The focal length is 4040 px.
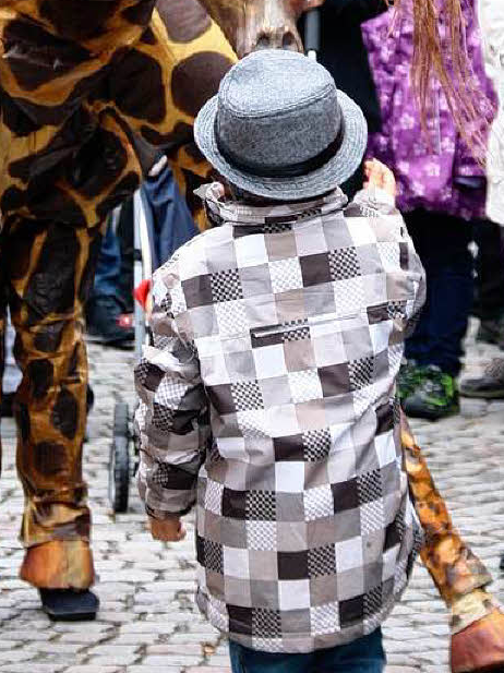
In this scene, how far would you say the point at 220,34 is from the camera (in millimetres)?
10846

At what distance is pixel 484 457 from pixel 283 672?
338 inches

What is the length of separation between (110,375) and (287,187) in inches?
467

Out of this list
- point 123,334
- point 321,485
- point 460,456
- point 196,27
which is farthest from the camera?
point 123,334

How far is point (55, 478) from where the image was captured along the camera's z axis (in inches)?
474

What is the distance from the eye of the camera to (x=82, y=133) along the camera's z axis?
36.3 feet

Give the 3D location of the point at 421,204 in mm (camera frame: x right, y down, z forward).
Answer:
(716, -557, 17048)

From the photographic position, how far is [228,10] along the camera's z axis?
8.69 metres

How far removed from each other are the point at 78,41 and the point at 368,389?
2905mm

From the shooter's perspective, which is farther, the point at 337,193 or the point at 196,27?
the point at 196,27

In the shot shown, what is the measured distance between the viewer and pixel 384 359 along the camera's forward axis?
7604 millimetres

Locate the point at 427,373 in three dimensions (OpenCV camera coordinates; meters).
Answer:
(0.76, 0.16, 17.55)

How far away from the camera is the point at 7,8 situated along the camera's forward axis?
33.4 feet

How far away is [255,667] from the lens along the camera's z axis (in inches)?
301

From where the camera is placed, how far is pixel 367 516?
24.6 feet

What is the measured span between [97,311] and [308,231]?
1331 centimetres

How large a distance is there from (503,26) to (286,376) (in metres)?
5.13

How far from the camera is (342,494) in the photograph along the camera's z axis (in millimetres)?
7445

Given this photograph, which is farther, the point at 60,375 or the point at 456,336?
the point at 456,336

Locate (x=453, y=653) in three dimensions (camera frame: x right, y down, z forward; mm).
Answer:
(531, 838, 10666)

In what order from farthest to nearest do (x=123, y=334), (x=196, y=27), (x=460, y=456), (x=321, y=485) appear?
(x=123, y=334) → (x=460, y=456) → (x=196, y=27) → (x=321, y=485)

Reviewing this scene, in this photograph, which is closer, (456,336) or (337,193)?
(337,193)

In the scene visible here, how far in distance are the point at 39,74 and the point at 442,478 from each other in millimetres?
5457
